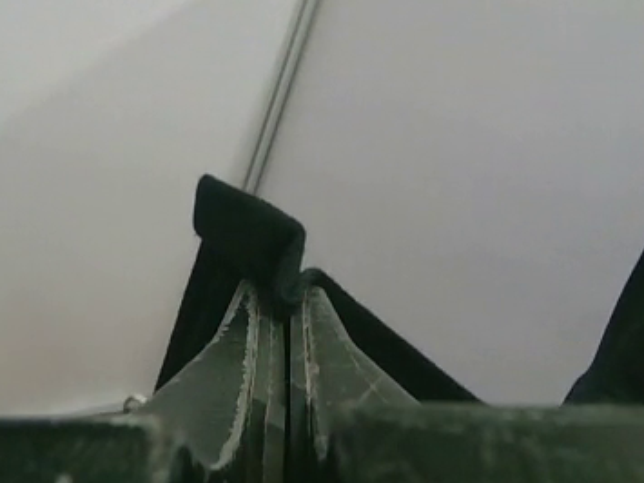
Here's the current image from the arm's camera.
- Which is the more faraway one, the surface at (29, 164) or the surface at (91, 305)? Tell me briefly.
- The surface at (91, 305), I'd say.
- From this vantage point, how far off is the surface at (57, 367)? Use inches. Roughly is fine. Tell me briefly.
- Maybe 44 inches.
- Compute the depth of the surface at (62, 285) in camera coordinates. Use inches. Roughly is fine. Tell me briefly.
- The surface at (62, 285) sits about 42 inches away.
